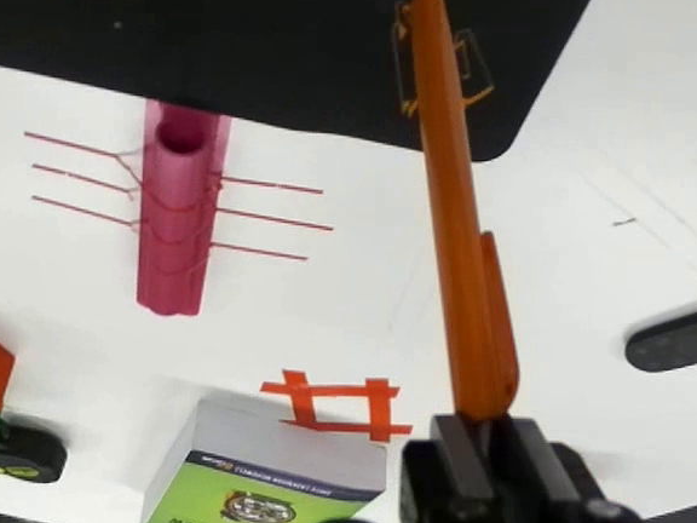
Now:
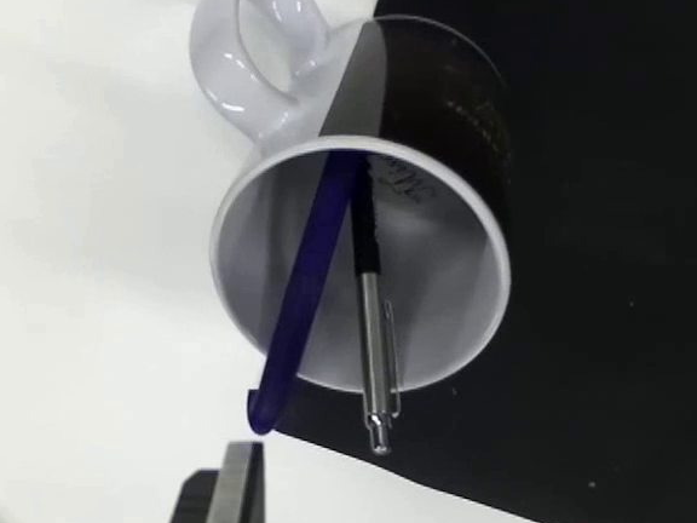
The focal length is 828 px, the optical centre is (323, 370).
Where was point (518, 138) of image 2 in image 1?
out of view
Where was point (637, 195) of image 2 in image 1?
out of view
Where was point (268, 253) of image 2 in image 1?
out of view
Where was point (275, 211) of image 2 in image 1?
out of view
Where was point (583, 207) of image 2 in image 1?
out of view
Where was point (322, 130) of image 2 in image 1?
out of view
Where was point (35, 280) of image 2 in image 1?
out of view
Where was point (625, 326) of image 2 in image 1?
out of view
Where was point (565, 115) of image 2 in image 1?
out of view
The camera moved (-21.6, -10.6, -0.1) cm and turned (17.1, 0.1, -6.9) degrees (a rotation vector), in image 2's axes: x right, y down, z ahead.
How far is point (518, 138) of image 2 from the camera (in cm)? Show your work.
Same point in image 1: out of view, so can't triangulate
Depth by eye ≈ 30.7 cm
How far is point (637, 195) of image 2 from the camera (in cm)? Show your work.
Same point in image 1: out of view, so can't triangulate
Depth by eye ≈ 31.3 cm
